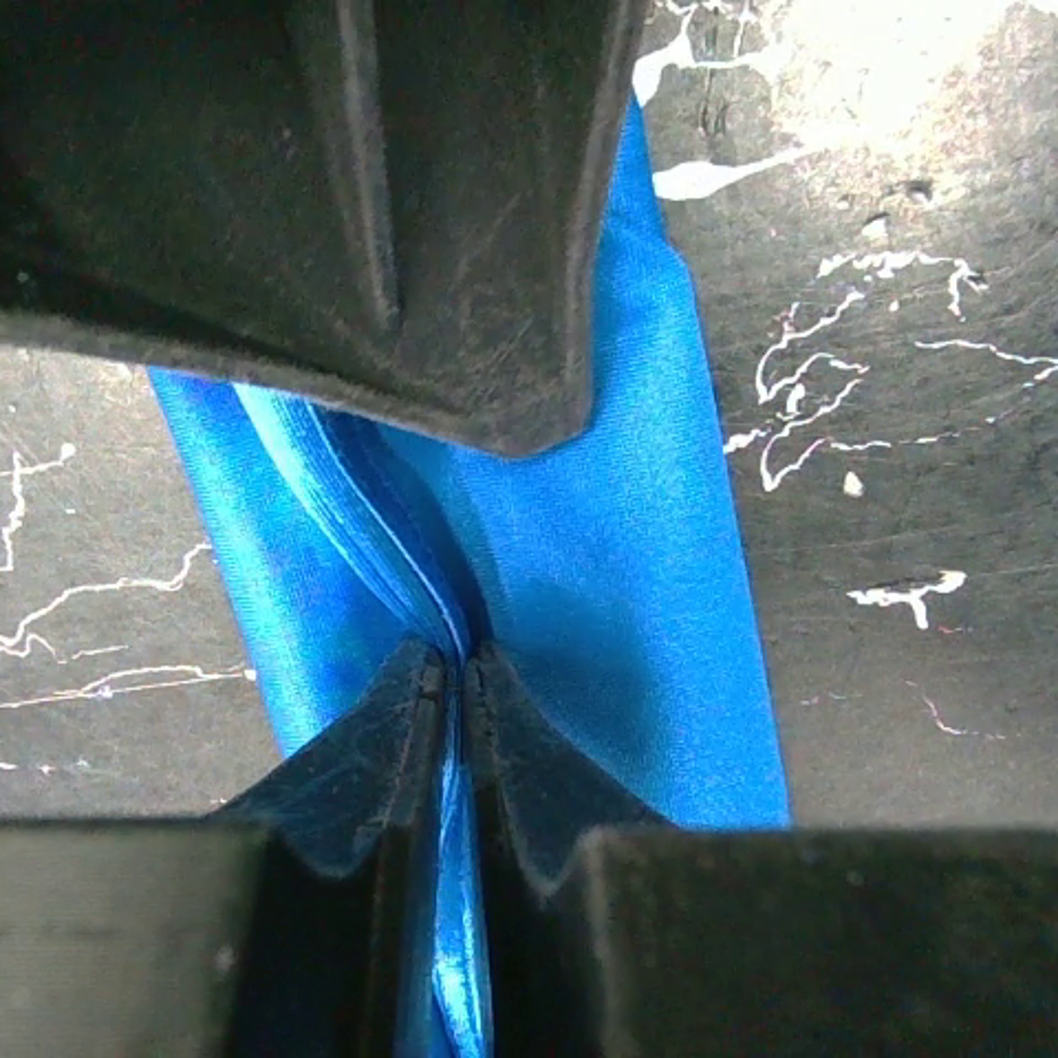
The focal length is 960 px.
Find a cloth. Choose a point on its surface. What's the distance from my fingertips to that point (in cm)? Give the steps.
Where the fingertips would meet: at (452, 651), depth ≈ 14.9 cm
Cloth: at (391, 534), depth ≈ 13.4 cm
Ahead = object depth - fingertip depth = 13.4 - 14.9 = -1.5 cm
Right of the fingertips ≈ -0.8 cm
Down from the fingertips ≈ -1.8 cm
Total distance = √(ahead² + right² + down²) = √((-1.5)² + (-0.8)² + (-1.8)²) = 2.5 cm
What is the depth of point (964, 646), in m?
0.143
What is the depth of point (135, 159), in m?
0.078
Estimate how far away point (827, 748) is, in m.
0.152
